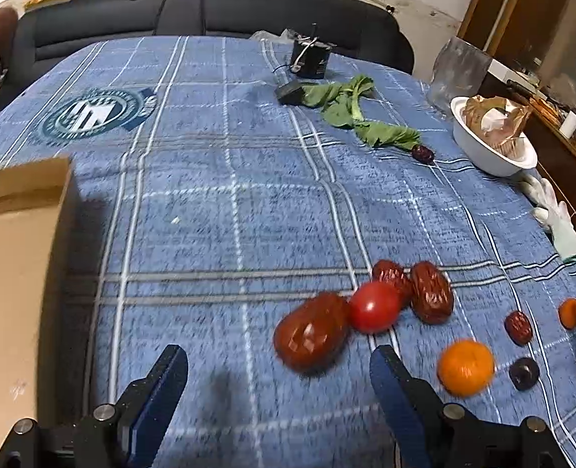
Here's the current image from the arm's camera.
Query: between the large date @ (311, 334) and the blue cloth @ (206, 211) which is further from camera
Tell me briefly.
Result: I think the blue cloth.
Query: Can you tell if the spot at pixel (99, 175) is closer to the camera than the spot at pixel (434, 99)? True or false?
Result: True.
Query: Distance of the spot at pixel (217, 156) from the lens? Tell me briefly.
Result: That's 24.9 centimeters.
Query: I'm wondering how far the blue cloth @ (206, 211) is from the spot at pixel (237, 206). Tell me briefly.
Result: I'd say 2.2 centimeters.
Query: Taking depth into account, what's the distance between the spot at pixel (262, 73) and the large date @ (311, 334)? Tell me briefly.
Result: About 39.0 centimeters, straight-line.
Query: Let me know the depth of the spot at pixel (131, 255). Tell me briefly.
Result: The depth is 17.0 centimeters.
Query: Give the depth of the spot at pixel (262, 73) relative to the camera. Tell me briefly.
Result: Roughly 40.3 centimeters.
